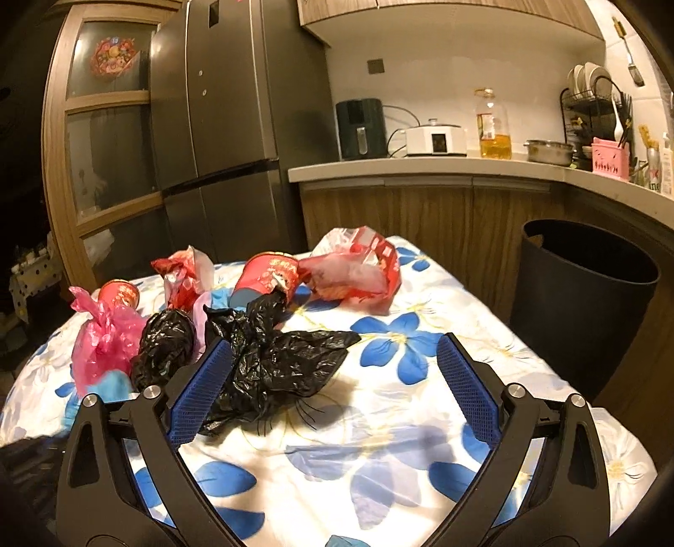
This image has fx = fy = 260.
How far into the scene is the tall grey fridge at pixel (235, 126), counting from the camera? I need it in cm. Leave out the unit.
74.6
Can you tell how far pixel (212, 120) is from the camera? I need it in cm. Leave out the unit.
76.4
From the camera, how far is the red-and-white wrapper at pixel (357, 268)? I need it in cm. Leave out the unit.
25.2
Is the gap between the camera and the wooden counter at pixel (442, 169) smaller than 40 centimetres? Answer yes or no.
no
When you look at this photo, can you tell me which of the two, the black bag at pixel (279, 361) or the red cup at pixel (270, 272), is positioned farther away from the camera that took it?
red cup
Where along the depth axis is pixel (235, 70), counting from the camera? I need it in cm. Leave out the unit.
65.0
